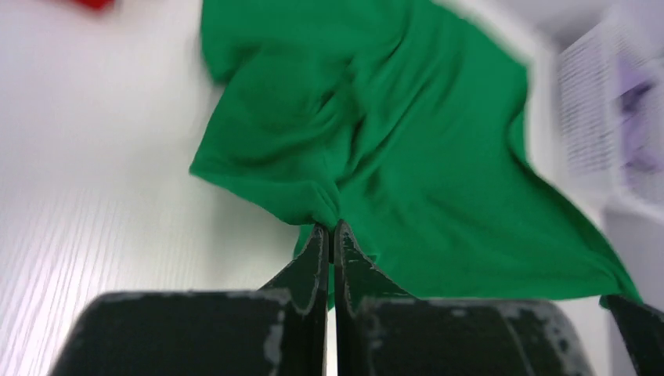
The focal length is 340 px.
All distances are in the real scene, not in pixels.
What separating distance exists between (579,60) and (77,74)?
74.2 centimetres

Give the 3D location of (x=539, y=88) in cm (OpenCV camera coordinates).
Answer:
(36.1, -18.1, 60.3)

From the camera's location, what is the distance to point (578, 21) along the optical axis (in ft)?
2.06

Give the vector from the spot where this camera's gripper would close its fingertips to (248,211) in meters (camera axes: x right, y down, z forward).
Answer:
(-0.082, 0.003, 0.169)

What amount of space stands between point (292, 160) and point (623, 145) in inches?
26.46

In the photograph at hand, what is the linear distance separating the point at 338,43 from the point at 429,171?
0.19m

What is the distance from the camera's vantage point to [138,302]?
0.110ft

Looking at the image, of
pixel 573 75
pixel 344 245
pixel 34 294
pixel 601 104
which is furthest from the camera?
pixel 573 75

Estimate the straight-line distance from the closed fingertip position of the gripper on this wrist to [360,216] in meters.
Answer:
0.21

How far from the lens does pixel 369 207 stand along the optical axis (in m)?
0.37

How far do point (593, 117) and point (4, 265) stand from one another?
0.75 m

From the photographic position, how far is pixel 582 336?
0.57 metres

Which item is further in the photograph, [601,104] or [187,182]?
[601,104]

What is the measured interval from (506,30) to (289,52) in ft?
1.40

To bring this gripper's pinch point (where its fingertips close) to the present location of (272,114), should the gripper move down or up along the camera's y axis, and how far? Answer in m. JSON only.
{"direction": "up", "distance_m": 0.090}

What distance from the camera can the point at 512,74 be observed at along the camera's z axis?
550mm

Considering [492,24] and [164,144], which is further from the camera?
[492,24]

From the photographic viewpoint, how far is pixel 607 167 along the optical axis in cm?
51.9

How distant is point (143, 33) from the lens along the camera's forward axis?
29.2cm

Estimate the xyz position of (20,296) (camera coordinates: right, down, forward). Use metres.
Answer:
(-0.220, 0.074, 0.234)

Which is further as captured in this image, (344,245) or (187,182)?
(187,182)

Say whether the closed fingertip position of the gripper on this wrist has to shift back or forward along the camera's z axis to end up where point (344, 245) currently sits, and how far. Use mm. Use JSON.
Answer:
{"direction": "back", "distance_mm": 36}

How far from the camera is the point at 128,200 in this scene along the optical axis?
0.27m

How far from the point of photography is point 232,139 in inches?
11.96

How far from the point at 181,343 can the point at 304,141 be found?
0.30 m

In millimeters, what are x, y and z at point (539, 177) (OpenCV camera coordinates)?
(284, -17, 473)

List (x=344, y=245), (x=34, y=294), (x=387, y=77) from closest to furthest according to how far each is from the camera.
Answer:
(x=344, y=245) < (x=34, y=294) < (x=387, y=77)
